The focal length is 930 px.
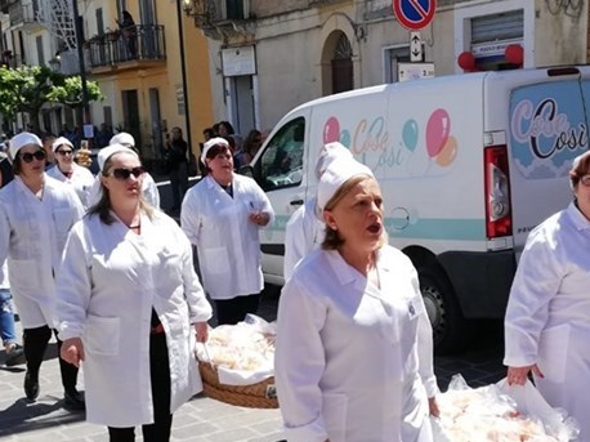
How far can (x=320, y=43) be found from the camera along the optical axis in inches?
840

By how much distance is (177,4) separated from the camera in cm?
3011

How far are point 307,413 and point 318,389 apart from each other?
88 millimetres

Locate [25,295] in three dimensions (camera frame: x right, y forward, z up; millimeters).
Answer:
(-2037, 7219, -574)

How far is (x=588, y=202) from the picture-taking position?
4.01 meters

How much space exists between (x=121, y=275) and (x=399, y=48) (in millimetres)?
14539

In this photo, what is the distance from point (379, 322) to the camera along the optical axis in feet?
10.3

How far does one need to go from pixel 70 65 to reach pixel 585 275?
41.2 m

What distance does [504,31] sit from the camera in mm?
15529

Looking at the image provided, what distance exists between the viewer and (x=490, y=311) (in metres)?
7.00

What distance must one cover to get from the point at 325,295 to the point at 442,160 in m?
4.36

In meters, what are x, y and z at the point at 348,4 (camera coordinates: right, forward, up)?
(1.15, 19.97, 4.54)

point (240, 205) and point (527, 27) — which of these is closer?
point (240, 205)

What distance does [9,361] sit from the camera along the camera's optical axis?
839 centimetres

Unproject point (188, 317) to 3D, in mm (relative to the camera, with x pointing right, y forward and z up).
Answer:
(-595, 5276, -546)

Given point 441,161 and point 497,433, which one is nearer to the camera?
point 497,433

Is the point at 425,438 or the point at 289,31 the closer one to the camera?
the point at 425,438

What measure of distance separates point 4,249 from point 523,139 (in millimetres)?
3931

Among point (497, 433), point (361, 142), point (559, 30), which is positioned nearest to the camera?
point (497, 433)

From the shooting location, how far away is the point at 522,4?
48.6 ft

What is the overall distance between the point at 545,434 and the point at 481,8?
42.1 feet

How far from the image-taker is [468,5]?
15928mm

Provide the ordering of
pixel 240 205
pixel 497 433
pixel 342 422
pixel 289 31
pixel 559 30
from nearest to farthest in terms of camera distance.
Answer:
pixel 342 422
pixel 497 433
pixel 240 205
pixel 559 30
pixel 289 31
